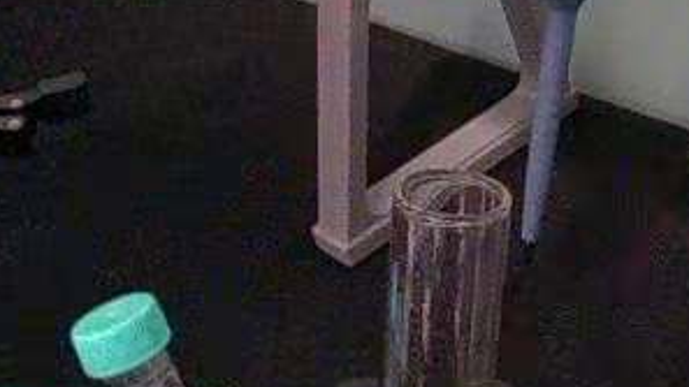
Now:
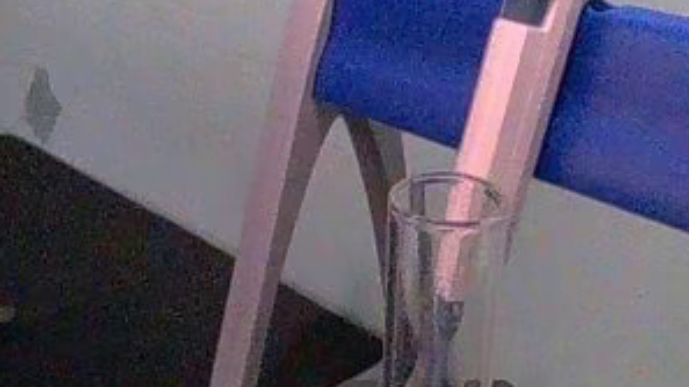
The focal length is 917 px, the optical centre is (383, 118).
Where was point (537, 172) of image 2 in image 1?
out of view
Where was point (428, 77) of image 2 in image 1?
out of view
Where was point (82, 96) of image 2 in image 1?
out of view
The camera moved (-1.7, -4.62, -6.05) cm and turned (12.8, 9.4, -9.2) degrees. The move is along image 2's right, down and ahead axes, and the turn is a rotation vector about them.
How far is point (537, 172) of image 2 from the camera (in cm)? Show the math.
Match in image 1: out of view, so can't triangulate
Depth by eye: about 33.4 cm
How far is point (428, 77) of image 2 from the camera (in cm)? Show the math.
Match in image 1: out of view, so can't triangulate
Depth by eye: about 37.1 cm
